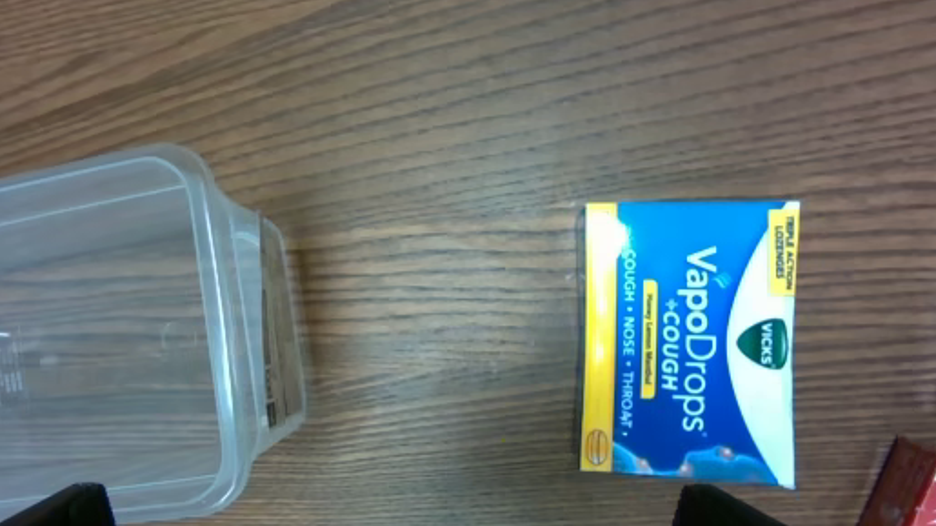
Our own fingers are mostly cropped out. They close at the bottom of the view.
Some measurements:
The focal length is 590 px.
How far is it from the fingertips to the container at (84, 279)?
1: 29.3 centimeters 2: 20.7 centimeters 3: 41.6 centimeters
1
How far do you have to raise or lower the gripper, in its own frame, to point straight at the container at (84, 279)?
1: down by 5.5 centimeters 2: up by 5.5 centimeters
1
